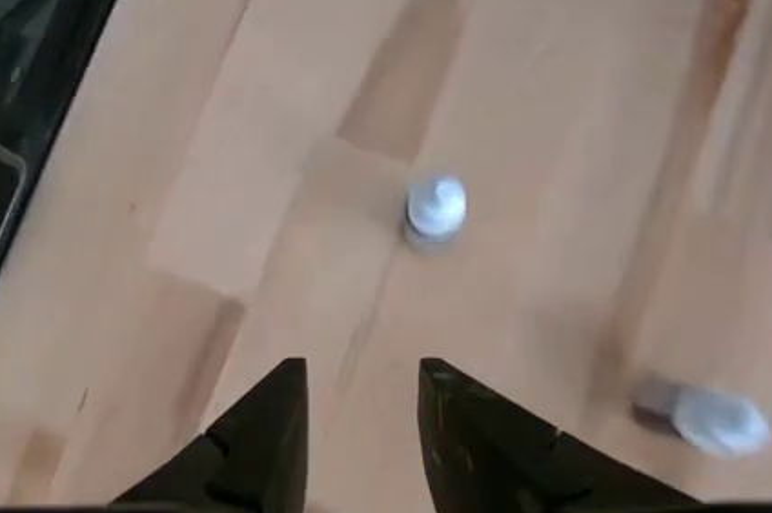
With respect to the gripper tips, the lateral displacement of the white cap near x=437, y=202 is one inch to the right.
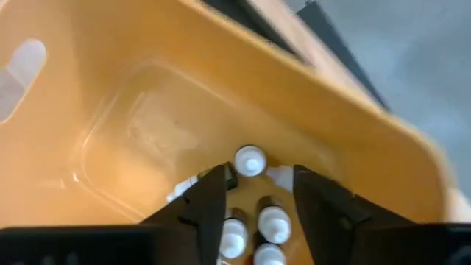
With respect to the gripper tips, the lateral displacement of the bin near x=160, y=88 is three inches to the left.
